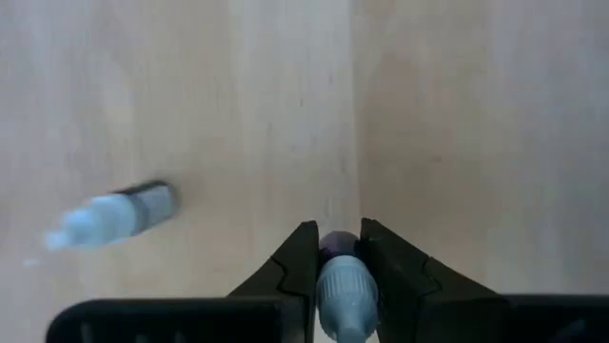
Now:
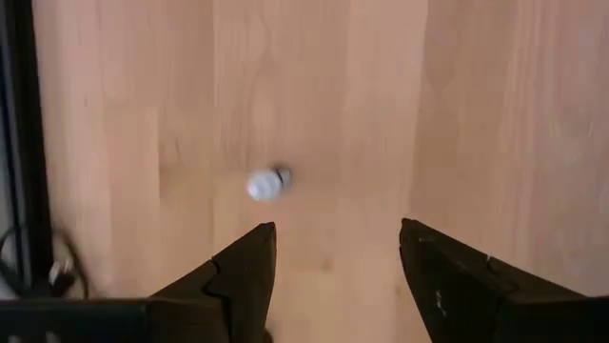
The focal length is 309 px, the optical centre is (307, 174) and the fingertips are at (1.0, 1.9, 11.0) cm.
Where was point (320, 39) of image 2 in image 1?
out of view
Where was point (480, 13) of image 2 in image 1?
out of view
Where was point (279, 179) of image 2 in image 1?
[136, 208]
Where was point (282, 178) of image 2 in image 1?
[144, 205]
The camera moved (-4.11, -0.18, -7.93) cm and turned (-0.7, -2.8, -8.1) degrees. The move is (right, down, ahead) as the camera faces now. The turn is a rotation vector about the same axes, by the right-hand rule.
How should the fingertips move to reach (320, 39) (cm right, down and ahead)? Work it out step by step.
In image 1: out of view, so can't triangulate
Depth by eye ~ 19.7 cm
Right of the camera = (x - centre x) * depth / focal length = (320 - 307) * 19.7 / 309 = 0.8 cm
Down from the camera = (y - centre y) * depth / focal length = (39 - 174) * 19.7 / 309 = -8.6 cm
From the fingertips = (right, down, depth) - fingertips = (0.8, -8.6, 19.7) - (1.0, 1.9, 11.0) = (-0.2, -10.5, 8.7) cm
Between the fingers? no
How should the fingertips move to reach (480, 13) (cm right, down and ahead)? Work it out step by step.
In image 1: out of view, so can't triangulate
Depth by eye ~ 17.4 cm
Right of the camera ~ 9.9 cm
Down from the camera ~ -9.2 cm
From the fingertips = (right, down, depth) - fingertips = (9.9, -9.2, 17.4) - (1.0, 1.9, 11.0) = (8.9, -11.1, 6.4) cm
Between the fingers? no
